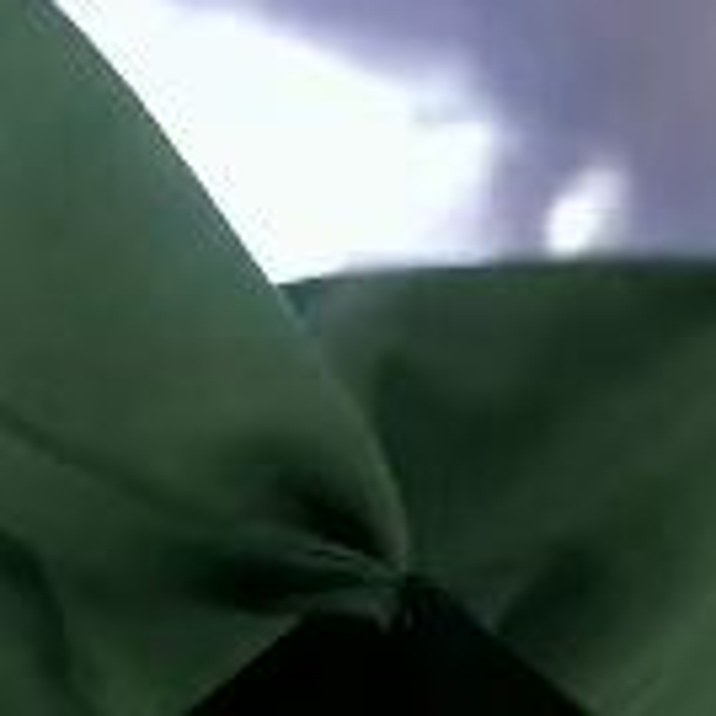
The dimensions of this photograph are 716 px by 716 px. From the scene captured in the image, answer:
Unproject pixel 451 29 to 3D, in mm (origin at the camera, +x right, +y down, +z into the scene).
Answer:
(18, -62, 243)

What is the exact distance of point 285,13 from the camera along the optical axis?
0.233 meters

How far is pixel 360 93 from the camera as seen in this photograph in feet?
0.787

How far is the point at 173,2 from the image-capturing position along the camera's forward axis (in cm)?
22.6

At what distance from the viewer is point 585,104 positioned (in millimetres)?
254

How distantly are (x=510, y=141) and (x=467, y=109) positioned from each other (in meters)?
0.011

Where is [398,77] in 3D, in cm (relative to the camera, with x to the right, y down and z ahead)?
(0.7, -5.2, 24.2)

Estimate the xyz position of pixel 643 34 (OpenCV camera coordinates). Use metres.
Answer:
(0.056, -0.064, 0.254)

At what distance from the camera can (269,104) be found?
23.5cm

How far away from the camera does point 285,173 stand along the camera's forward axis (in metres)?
0.239

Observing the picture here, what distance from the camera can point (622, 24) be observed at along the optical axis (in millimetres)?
253

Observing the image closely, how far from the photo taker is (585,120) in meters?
0.254

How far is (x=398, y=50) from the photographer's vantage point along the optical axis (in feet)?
0.789
